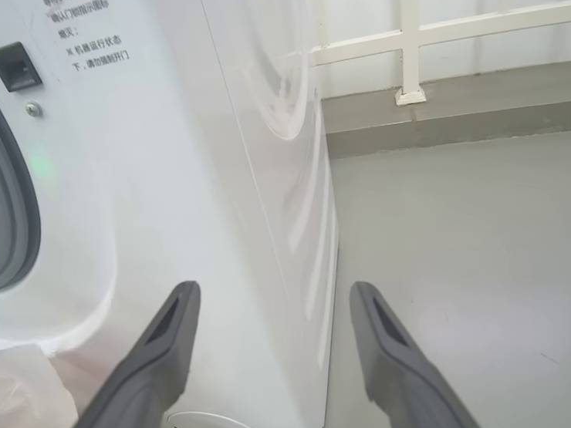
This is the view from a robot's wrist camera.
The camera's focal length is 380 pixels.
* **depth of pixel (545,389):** 438 millimeters
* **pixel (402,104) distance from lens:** 965 millimeters
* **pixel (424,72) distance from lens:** 1018 millimeters
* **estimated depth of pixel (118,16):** 151 millimeters
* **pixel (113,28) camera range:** 154 millimeters
